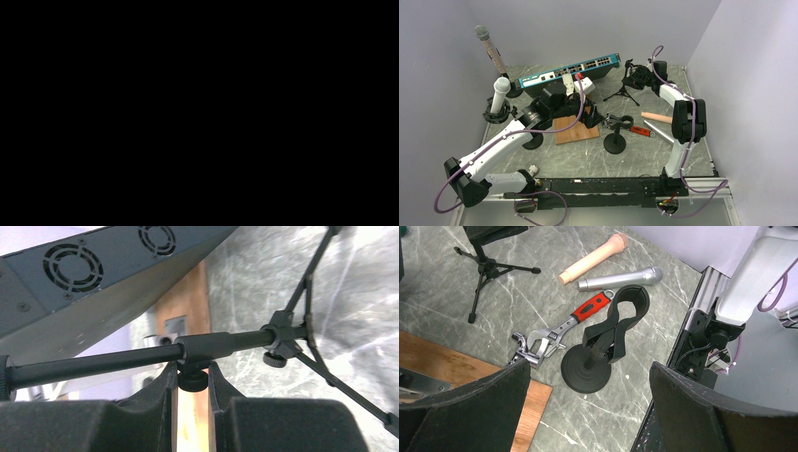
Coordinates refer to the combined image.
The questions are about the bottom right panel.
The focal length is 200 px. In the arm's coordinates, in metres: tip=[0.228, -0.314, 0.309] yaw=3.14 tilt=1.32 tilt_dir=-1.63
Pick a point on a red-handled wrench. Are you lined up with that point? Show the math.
Red-handled wrench: at (561, 325)
Spot straight below the gripper: (562, 406)
Error right in the picture: about -0.018 m
Error up in the picture: about 0.174 m
Picture right, in the arm's axes = (cos(yaw), sin(yaw)) = (cos(3.14), sin(3.14)) = (-1.000, 0.002)
Picture up, in the arm's axes = (-sin(yaw), cos(yaw)) = (-0.002, -1.000)
Move = error right * picture right + error up * picture up = -0.018 * (-1.000, 0.002) + 0.174 * (-0.002, -1.000) = (0.018, -0.174) m
Goal = tip + move = (0.228, -0.314) + (0.018, -0.174) = (0.246, -0.488) m
Length of the move = sqrt(0.018^2 + (-0.174)^2) = 0.175 m
Lined up (within 0.02 m)? 0.175 >= 0.02, so no
